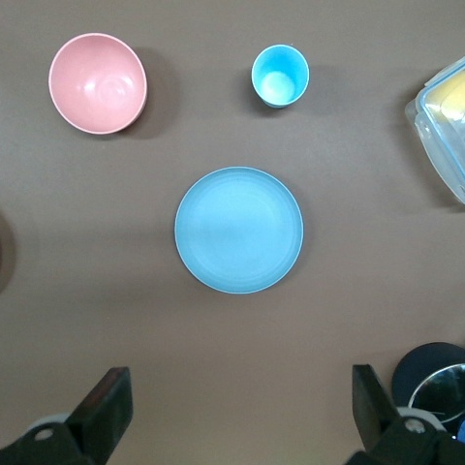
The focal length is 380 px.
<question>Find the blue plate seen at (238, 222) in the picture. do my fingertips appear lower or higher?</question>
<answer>lower</answer>
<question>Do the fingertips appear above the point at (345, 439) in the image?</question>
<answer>yes</answer>
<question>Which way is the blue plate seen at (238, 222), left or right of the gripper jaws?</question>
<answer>left</answer>
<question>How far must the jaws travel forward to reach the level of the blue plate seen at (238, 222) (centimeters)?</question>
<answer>44.5</answer>
